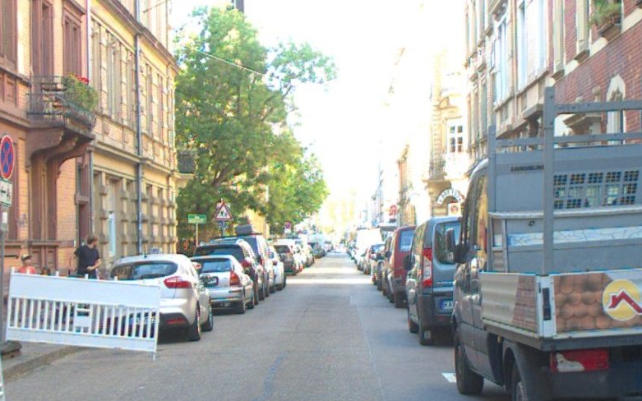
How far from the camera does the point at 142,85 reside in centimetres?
4441

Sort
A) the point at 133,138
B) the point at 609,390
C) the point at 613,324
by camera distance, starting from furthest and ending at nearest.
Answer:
the point at 133,138, the point at 609,390, the point at 613,324

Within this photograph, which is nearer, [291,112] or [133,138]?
[133,138]

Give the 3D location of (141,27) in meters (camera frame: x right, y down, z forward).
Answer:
(-5.94, -5.45, 44.18)

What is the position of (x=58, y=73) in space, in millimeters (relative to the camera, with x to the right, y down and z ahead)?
(-6306, -2903, 32069)

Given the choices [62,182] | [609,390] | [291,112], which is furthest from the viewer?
[291,112]

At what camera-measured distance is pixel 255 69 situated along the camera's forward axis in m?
66.6

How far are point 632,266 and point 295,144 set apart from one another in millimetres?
66289

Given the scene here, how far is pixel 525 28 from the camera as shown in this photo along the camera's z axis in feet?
125

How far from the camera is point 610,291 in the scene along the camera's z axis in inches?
350

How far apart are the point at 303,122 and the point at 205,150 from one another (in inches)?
408

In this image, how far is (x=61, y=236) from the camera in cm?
3220

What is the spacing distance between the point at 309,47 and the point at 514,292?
5692cm

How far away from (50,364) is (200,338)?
4.18m

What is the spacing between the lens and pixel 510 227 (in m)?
10.8

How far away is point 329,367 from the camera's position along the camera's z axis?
16096 mm

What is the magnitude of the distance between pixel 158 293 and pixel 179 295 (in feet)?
11.2

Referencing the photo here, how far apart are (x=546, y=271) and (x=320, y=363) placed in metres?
6.15

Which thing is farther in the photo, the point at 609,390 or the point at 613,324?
the point at 609,390

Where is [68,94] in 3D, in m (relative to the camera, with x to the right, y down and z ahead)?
(-5.52, -2.19, 29.22)

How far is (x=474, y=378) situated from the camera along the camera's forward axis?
13.7 m

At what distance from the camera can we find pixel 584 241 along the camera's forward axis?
10.9m

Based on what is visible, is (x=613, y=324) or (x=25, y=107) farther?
(x=25, y=107)
